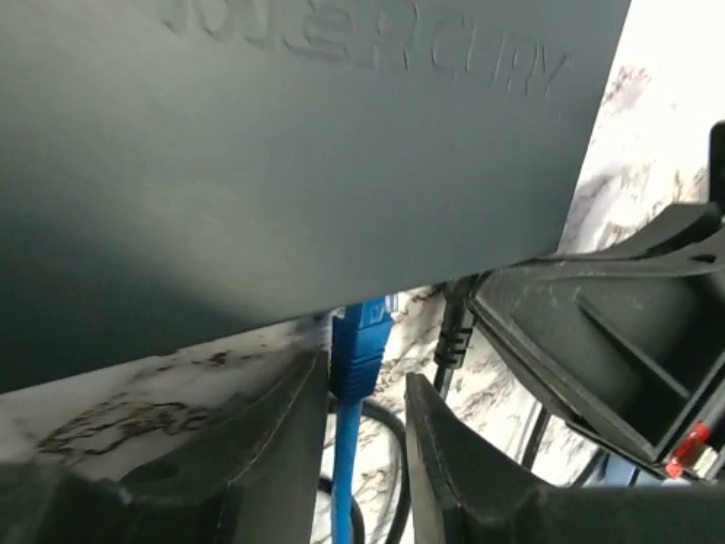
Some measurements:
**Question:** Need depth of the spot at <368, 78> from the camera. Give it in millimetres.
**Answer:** 94 millimetres

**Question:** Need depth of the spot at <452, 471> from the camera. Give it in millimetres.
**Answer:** 79 millimetres

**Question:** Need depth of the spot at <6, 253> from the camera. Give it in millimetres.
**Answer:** 64 millimetres

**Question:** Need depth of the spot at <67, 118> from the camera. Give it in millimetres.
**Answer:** 64 millimetres

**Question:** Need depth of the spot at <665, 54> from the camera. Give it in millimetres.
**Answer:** 256 millimetres

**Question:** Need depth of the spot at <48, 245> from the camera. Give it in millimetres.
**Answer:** 67 millimetres

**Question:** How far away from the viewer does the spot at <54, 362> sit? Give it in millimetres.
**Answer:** 73 millimetres

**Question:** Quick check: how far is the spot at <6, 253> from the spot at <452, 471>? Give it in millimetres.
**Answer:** 62 millimetres

